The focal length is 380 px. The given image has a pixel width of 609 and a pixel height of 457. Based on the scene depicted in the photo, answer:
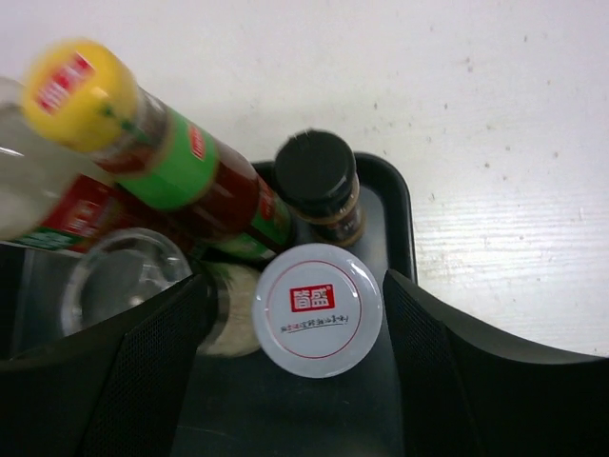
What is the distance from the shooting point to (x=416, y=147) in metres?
0.28

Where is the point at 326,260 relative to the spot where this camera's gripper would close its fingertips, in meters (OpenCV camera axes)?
(0.015, -0.006, 0.028)

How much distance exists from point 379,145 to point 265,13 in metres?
0.17

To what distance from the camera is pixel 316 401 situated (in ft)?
0.84

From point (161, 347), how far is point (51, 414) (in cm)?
4.4

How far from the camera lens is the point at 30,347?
1.016 feet

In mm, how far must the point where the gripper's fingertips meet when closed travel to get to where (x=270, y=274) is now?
34

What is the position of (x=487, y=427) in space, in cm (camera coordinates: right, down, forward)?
(3.2, 3.4, 6.5)

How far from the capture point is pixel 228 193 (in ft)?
0.59

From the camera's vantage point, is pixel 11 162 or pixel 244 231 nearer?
pixel 11 162

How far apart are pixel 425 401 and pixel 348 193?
0.365ft

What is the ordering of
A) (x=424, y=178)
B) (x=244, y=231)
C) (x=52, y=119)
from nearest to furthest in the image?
1. (x=52, y=119)
2. (x=244, y=231)
3. (x=424, y=178)

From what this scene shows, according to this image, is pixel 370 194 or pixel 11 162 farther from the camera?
pixel 370 194

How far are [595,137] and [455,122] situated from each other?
0.304ft

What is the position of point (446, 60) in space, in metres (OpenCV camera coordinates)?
(0.110, -0.135, 0.291)

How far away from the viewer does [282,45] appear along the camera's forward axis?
32.6 centimetres

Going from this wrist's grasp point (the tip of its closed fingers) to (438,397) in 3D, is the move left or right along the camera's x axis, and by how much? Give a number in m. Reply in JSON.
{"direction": "right", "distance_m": 0.036}

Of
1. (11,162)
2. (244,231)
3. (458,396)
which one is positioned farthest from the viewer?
(244,231)

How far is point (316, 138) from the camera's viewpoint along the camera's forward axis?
0.18 m

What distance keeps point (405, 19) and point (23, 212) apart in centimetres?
30.4

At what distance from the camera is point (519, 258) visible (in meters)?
0.25

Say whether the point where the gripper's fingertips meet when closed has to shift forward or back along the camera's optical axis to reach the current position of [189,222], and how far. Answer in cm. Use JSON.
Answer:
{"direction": "forward", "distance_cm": 3.1}

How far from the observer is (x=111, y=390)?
0.256 feet

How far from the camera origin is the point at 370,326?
0.17 meters

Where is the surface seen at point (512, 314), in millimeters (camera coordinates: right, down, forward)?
(134, 54, 242)

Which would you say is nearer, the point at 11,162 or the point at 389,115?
the point at 11,162

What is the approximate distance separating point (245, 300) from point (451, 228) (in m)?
0.15
